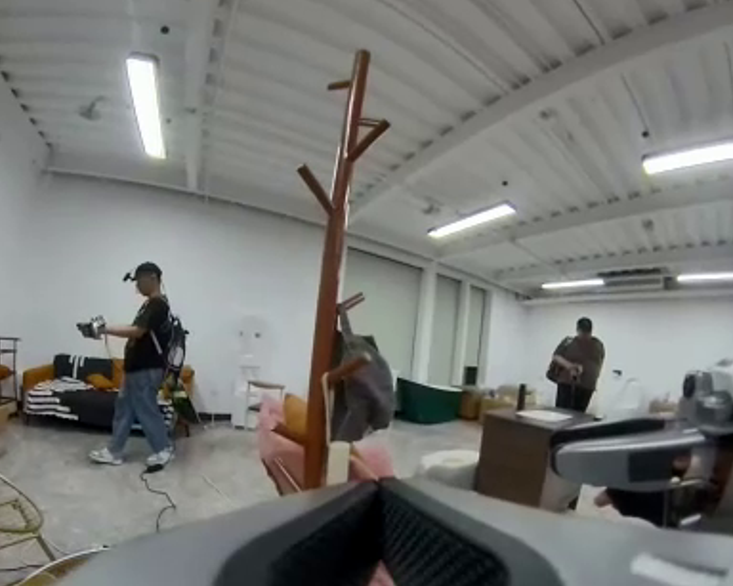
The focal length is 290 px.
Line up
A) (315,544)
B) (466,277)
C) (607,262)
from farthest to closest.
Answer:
1. (466,277)
2. (607,262)
3. (315,544)

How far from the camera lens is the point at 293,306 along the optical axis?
3.605 m

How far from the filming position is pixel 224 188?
326.9 cm

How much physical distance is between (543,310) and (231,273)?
5479mm

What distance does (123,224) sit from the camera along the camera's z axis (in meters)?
2.768

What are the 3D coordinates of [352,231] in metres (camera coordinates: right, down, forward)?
(-0.201, -0.866, 4.082)

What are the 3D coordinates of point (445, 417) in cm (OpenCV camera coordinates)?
(120.6, 185.0, 397.3)

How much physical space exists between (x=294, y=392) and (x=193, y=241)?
222.0 cm

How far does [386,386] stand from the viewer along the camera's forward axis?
0.495m

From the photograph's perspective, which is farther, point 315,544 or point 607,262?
point 607,262

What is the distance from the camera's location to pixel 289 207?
11.999 feet

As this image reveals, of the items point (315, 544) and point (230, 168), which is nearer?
point (315, 544)

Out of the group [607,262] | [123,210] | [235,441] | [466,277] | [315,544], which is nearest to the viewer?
[315,544]

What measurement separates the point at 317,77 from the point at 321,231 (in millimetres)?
2268

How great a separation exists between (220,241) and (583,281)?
5.639 meters

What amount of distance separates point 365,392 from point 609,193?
3475 millimetres

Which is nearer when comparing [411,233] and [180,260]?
[180,260]

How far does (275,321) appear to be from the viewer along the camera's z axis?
136.31 inches

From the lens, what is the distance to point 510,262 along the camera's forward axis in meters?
4.842

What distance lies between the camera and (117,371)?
7.854 ft

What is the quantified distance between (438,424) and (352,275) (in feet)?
8.244

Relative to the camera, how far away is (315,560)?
0.052 metres

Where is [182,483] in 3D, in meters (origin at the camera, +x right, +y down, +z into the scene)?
(-1.275, 1.253, 1.489)
